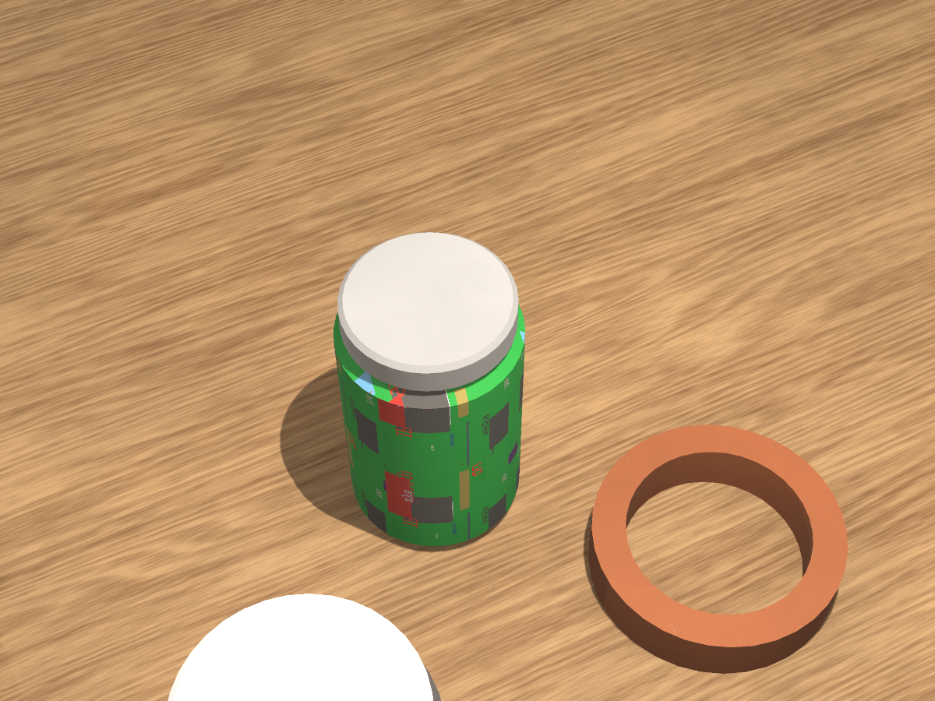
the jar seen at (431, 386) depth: 532 millimetres
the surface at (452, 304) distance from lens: 542 millimetres
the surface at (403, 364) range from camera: 526 millimetres
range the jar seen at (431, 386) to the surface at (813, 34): 399 millimetres
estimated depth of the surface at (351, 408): 567 millimetres
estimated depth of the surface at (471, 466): 577 millimetres
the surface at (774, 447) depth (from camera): 627 millimetres
